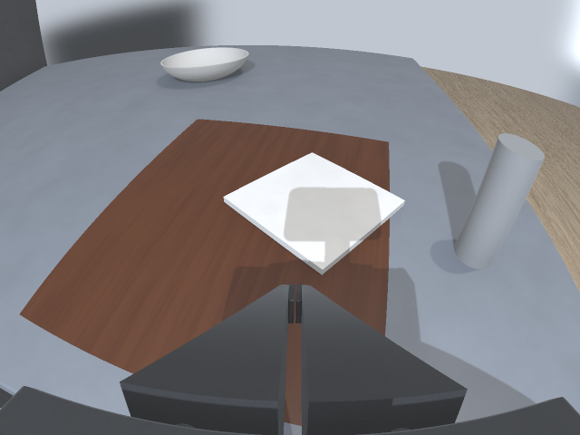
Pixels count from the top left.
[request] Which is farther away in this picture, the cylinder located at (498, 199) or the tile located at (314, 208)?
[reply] The tile.
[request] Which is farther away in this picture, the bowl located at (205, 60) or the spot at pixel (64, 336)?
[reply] The bowl located at (205, 60).
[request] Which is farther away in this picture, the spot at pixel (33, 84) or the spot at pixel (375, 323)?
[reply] The spot at pixel (33, 84).
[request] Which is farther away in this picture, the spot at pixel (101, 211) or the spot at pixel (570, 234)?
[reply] The spot at pixel (570, 234).
